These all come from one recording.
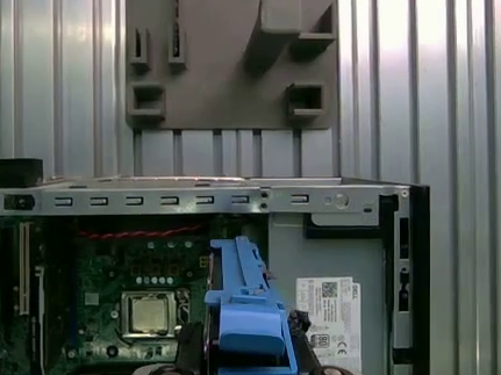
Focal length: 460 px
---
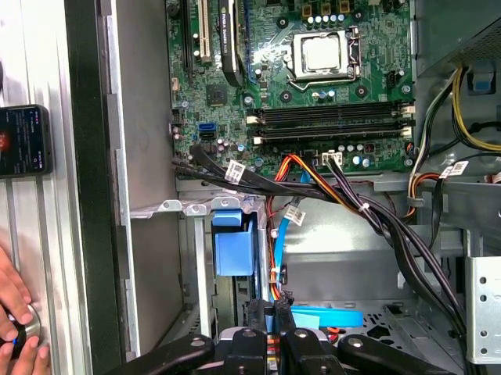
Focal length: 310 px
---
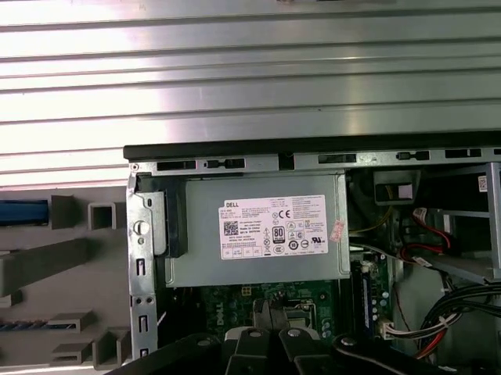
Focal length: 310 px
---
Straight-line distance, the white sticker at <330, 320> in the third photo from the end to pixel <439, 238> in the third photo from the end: 22 centimetres.
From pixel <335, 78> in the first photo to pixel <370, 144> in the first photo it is 7 centimetres.
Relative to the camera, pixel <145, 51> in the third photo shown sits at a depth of 38 centimetres.
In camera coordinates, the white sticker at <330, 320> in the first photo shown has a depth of 31 centimetres.
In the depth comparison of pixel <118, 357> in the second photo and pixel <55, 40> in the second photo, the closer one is pixel <118, 357> in the second photo.
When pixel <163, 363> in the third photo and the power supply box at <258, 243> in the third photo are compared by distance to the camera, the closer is pixel <163, 363> in the third photo.
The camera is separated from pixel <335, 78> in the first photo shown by 46 centimetres.
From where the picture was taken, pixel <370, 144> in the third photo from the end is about 47 centimetres away.
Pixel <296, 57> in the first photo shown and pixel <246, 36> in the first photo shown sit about 5 centimetres from each other.
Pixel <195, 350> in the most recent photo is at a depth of 10 centimetres.
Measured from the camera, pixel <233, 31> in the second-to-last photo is 25 centimetres away.
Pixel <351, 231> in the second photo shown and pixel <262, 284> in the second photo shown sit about 17 centimetres from each other.
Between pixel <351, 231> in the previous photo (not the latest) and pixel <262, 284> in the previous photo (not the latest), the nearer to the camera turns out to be pixel <262, 284> in the previous photo (not the latest).
